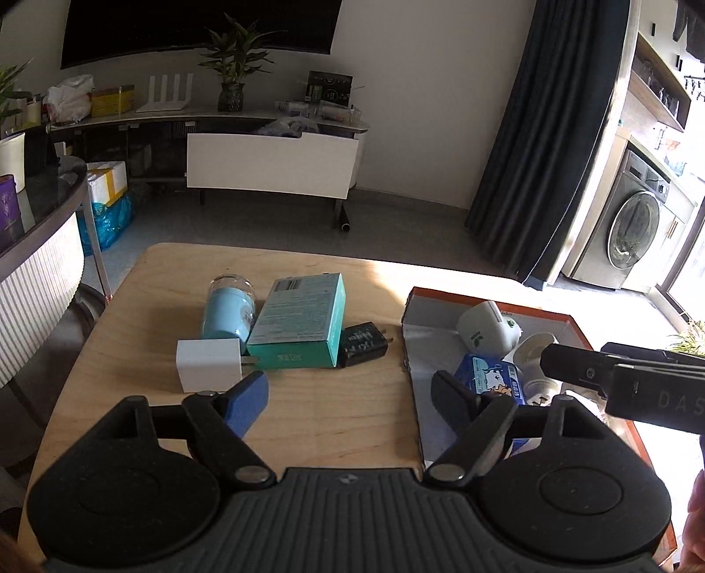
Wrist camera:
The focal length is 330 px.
> Is point (559, 82) more than 50 centimeters from where the picture was taken? Answer yes or no.
Yes
> What is the depth value of point (90, 182)? (Unit: centimeters) Tell me briefly.
Point (90, 182) has a depth from the camera of 77.6 centimeters.
> What is the true 3D distance from point (305, 379) to point (312, 308)? (Unit: centimeters) Tell me briefly.
The estimated distance from point (312, 308) to point (305, 379) is 6.0 centimeters.
> From the camera, how far is point (312, 308)? (Unit: centimeters) Tell me briefly.
Seen from the camera, point (312, 308) lies at a depth of 27.6 centimeters.
> please estimate depth for point (549, 359)
(Unit: centimeters) Tell me briefly.
From the viewpoint of this photo, point (549, 359) is 14.8 centimeters away.
